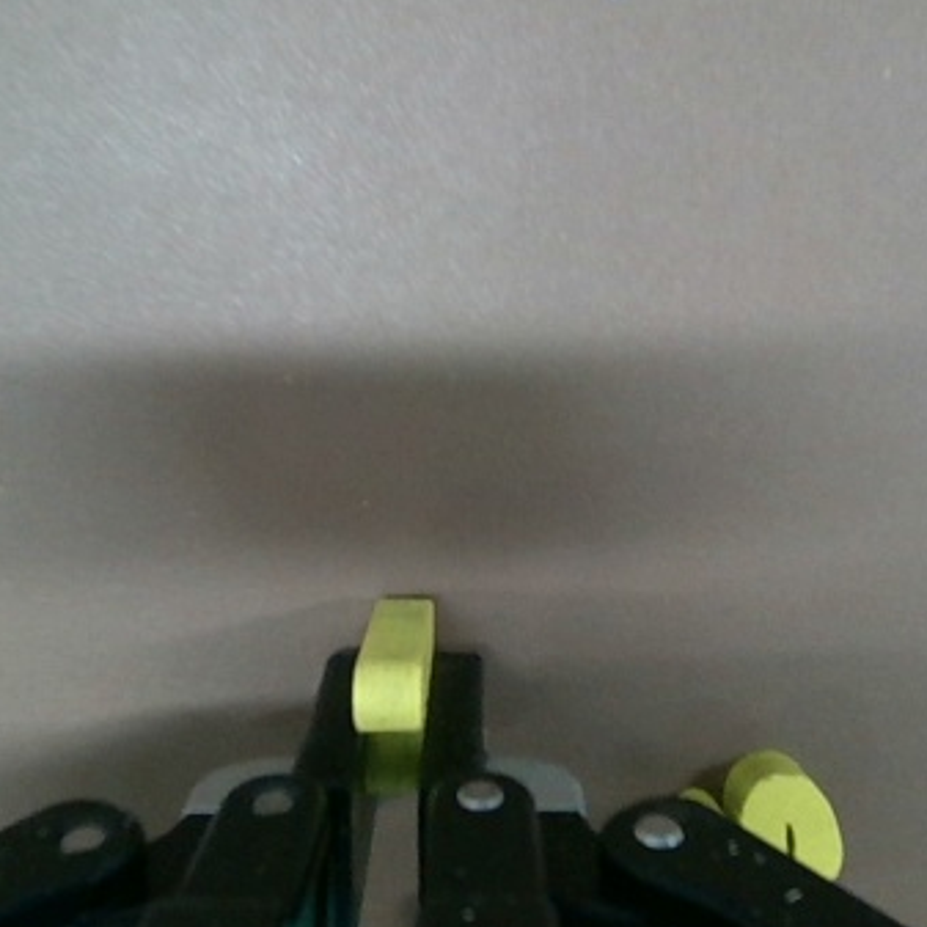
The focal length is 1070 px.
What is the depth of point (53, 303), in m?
0.154
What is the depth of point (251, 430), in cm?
15.8
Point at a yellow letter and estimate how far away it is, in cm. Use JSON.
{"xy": [394, 664], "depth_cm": 13.9}
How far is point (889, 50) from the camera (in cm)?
16.9
